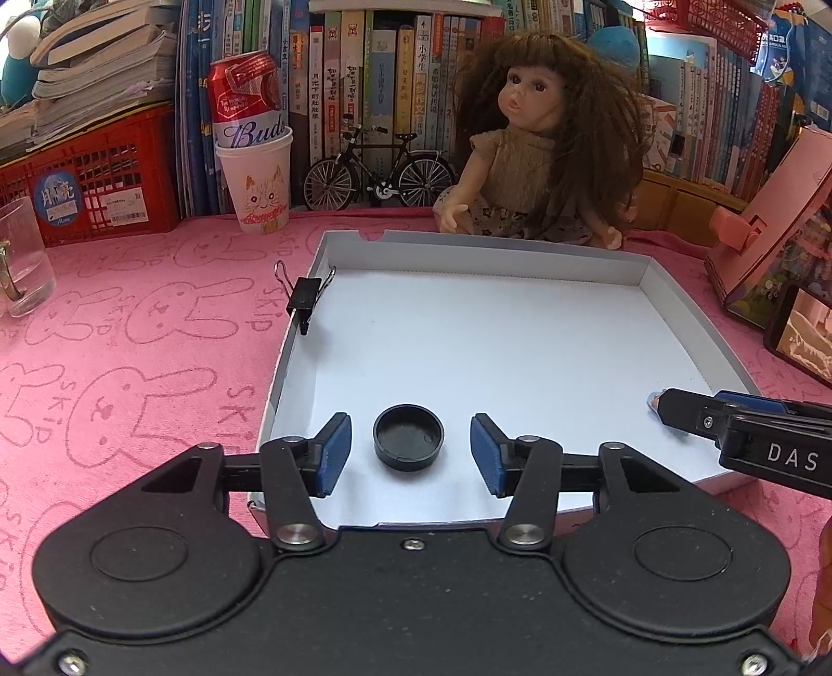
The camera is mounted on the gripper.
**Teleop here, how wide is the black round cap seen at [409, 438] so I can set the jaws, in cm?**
approximately 3.4 cm

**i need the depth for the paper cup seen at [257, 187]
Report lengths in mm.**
approximately 333 mm

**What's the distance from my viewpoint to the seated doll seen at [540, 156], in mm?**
approximately 324 mm

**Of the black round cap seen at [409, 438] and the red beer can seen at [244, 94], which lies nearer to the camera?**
the black round cap

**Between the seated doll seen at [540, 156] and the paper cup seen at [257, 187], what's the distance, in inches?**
approximately 10.6 in

